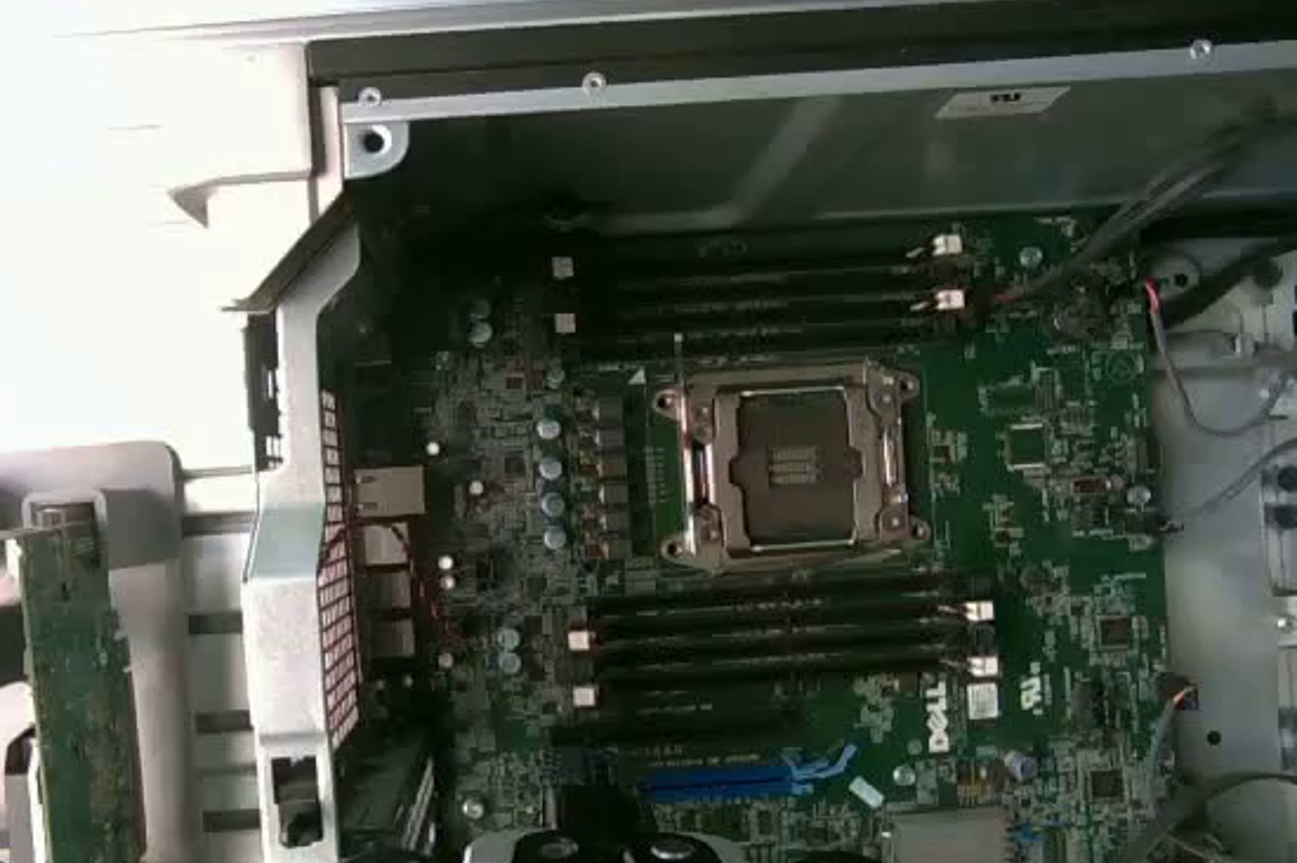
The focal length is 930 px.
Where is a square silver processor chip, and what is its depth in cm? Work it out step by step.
Position in the image: (791, 446)
Edge pixels: (684, 473), (901, 459)
Span in pixels = √((901 − 684)² + (473 − 459)²) = 217 px
True span ≈ 8.2 cm
Distance = focal length × true span / span in pixels = 930 × 8.2 / 217 = 35.1 cm
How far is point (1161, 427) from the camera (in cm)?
36.2
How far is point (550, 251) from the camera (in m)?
0.352
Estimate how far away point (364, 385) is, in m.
0.346
